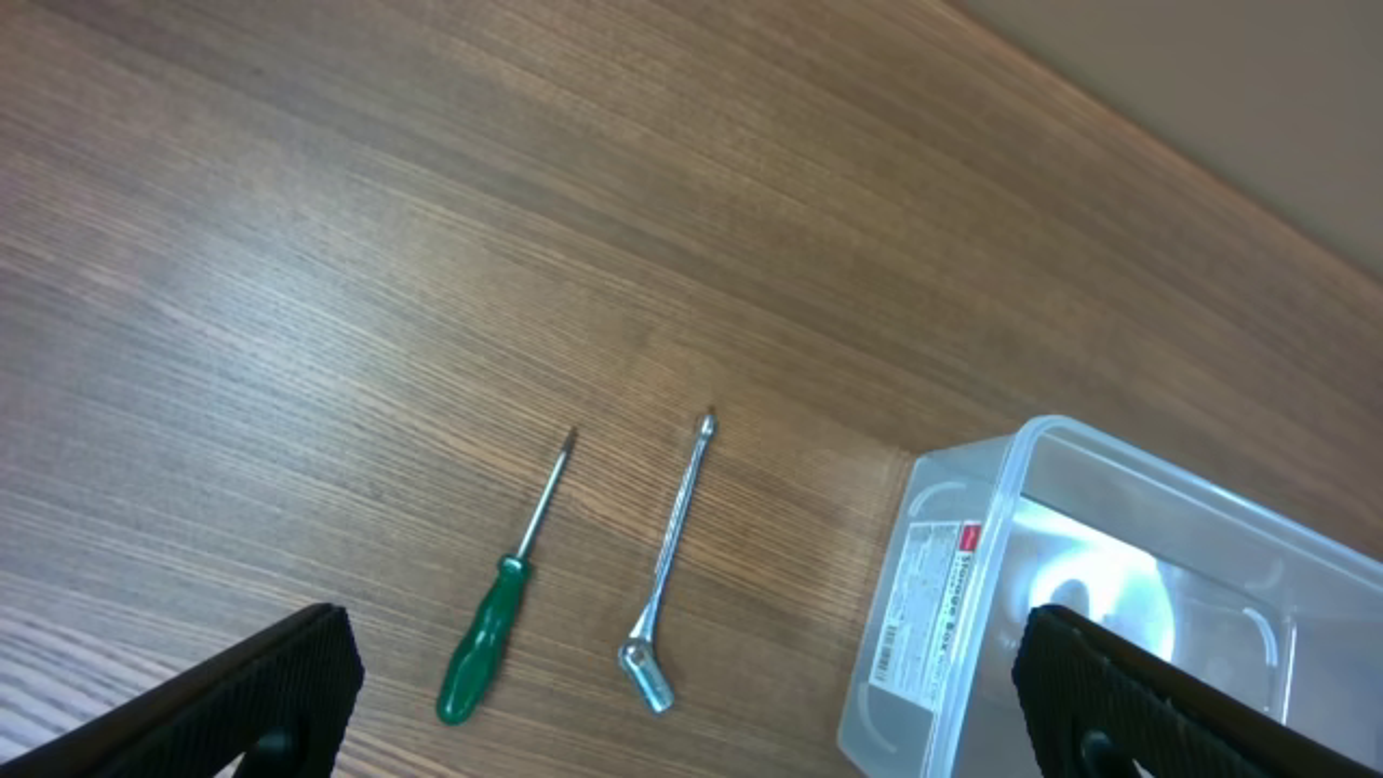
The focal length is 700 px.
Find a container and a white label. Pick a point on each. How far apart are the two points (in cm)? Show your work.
Container: pixel (1049, 517), depth ≈ 40.4 cm
White label: pixel (930, 582), depth ≈ 31.5 cm
Gap in the image plane ≈ 10.0 cm
Depth gap = 40.4 - 31.5 = 8.9 cm
Distance = sqrt(gap in the image plane^2 + depth gap^2) = sqrt(10.0^2 + 8.9^2) = 13.4 cm
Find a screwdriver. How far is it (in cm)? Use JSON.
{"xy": [472, 668], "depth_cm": 30.5}
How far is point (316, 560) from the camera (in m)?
0.305
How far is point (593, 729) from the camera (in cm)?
32.4
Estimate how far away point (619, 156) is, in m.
0.371
